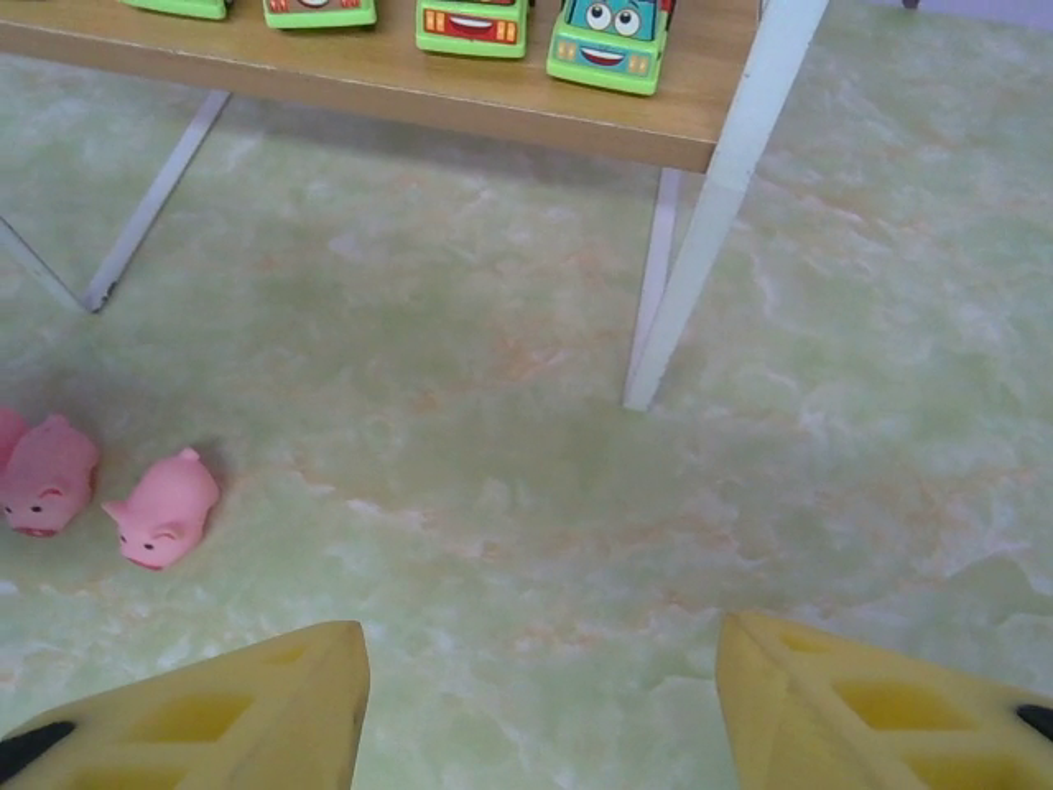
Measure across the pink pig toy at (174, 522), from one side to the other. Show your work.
Actual size ≈ 3.4 cm
Edges: (141, 480), (194, 546)
Size in the image = √((194 − 141)² + (546 − 480)²) = 85 px
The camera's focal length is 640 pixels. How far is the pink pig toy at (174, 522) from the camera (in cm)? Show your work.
Distance from the camera = focal length × actual size / size in the image = 640 × 3.4 / 85 = 25.6 cm
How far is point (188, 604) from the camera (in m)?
0.27
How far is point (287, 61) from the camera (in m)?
0.18
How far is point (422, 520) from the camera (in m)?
0.28
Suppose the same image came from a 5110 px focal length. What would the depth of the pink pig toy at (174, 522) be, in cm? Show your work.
Distance from the camera = focal length × actual size / size in the image = 5110 × 3.4 / 85 = 204.4 cm
